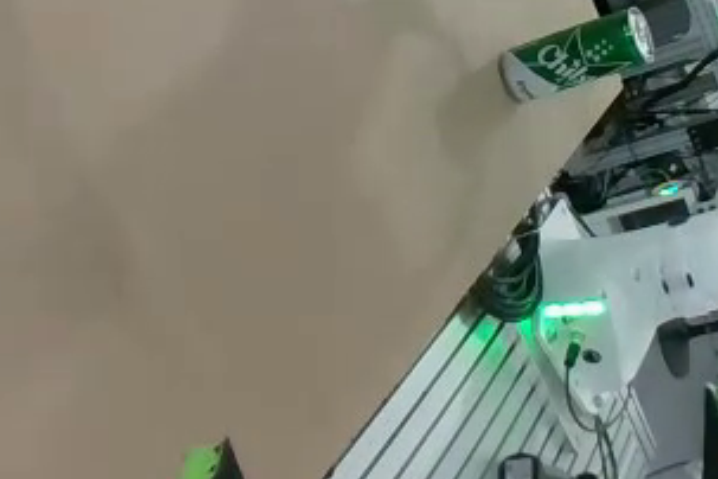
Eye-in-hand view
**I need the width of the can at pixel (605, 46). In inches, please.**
Looks like 2.0 inches.

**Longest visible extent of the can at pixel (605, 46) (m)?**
Roughly 0.140 metres.

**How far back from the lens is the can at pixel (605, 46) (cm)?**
That's 73.2 centimetres.

